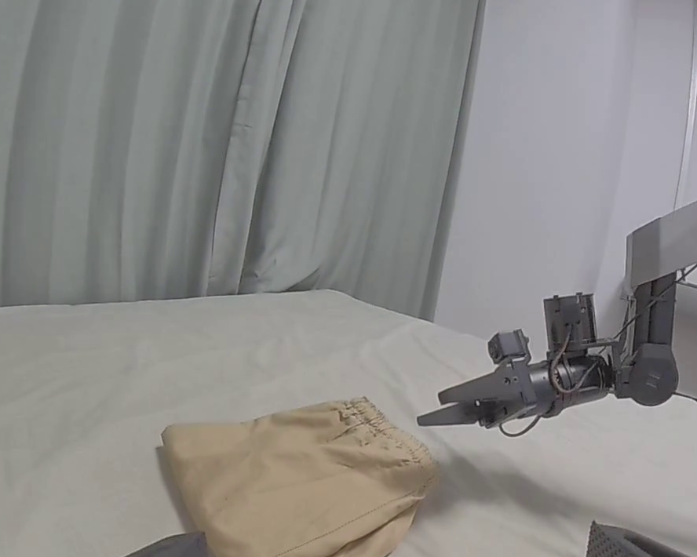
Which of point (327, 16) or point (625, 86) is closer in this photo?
point (327, 16)

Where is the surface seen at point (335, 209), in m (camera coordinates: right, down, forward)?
(-0.054, -0.280, 1.652)

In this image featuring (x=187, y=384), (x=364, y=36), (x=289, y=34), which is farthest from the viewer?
(x=364, y=36)

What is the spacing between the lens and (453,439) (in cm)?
55.0

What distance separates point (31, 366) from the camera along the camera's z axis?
0.581 meters

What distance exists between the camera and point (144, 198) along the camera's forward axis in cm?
112.9

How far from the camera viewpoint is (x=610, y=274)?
7.448 feet

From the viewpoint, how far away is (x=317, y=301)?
58.11 inches

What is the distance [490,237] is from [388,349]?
1400 mm

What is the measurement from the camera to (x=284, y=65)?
1320 mm

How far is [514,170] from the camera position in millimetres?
2072

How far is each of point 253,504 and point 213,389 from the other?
0.339 meters

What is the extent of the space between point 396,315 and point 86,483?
47.05 inches

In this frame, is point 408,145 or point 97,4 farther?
point 408,145

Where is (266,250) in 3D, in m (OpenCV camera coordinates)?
(-0.296, -0.103, 1.480)

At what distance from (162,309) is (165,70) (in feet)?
2.210

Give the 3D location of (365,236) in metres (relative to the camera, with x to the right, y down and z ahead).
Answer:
(0.076, -0.194, 1.877)

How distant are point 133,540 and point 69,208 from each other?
95.5 centimetres

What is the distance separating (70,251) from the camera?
987 millimetres

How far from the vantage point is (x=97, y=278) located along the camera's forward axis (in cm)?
106.4

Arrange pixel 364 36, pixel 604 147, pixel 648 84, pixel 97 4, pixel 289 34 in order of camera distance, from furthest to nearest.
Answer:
1. pixel 648 84
2. pixel 604 147
3. pixel 364 36
4. pixel 289 34
5. pixel 97 4

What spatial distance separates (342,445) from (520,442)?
1.025ft
